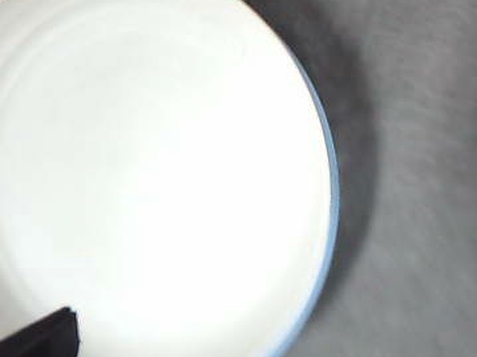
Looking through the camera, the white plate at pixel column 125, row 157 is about twenty-eight centimetres away.
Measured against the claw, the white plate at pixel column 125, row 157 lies left.
